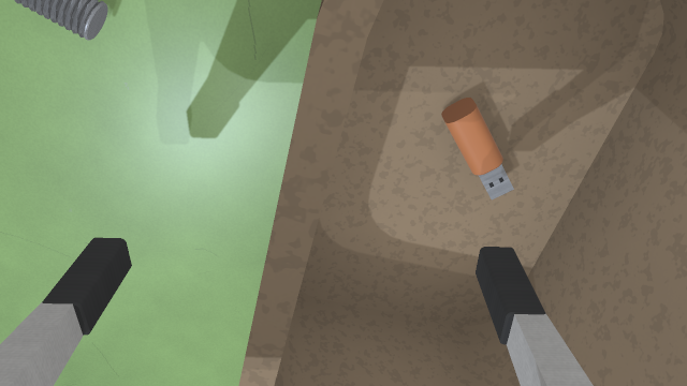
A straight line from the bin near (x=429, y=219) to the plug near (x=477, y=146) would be 1.5 inches long.
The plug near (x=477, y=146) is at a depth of 5.9 inches.
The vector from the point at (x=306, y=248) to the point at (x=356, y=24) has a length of 1.5 inches.
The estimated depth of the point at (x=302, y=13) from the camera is 5.7 inches.
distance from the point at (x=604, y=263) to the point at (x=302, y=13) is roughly 4.7 inches
